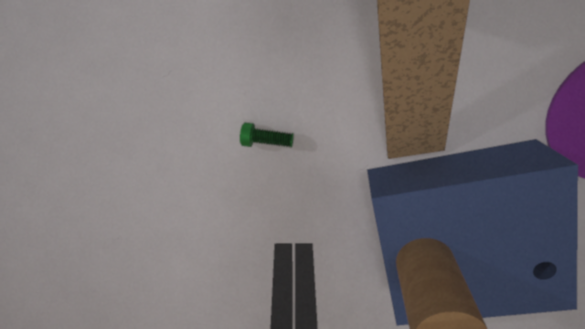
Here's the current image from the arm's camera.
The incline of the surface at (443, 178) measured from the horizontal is 90 degrees.
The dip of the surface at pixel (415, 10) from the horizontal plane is 37 degrees.
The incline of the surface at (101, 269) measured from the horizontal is 0 degrees.
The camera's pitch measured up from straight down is 23 degrees.
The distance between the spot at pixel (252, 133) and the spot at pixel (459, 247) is 164 mm.
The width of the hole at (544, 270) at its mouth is 14 mm.
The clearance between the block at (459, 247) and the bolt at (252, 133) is 61 mm.
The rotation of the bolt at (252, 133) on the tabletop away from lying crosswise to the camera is 5 degrees.
